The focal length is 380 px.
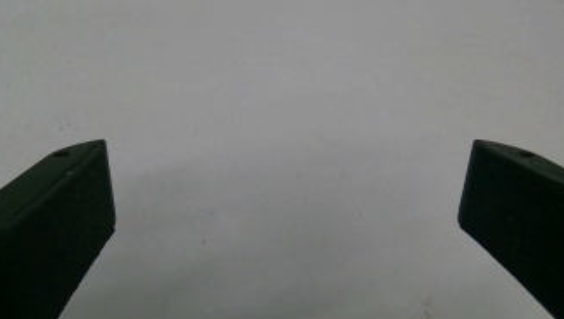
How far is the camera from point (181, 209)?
0.128 metres

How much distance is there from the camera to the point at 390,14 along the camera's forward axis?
206 millimetres

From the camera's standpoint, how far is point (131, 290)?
0.112 metres

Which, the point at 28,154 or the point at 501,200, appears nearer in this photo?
the point at 501,200

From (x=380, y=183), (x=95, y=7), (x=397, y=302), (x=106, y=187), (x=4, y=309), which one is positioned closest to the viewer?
(x=4, y=309)

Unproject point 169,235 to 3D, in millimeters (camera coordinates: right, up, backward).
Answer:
(-37, -25, -123)

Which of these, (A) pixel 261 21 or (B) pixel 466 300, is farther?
(A) pixel 261 21

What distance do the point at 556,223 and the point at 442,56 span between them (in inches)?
5.34

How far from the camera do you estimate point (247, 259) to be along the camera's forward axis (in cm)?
12.3

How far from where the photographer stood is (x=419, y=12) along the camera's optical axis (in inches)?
8.29

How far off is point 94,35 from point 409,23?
0.525ft

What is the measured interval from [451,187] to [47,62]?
17.4 centimetres

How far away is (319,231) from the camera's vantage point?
0.433 feet

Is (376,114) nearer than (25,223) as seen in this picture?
No

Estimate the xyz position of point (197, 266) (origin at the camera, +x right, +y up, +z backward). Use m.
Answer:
(-0.027, -0.034, -0.119)

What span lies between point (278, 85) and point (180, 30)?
0.056m

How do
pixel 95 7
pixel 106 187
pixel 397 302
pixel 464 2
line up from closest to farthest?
pixel 106 187 < pixel 397 302 < pixel 95 7 < pixel 464 2

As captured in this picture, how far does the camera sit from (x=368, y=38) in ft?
0.629

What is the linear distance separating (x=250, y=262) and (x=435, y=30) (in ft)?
0.530

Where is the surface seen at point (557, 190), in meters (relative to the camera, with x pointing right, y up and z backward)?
(0.054, -0.006, -0.077)

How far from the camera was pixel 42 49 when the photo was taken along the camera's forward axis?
0.155 m

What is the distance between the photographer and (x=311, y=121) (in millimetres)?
157
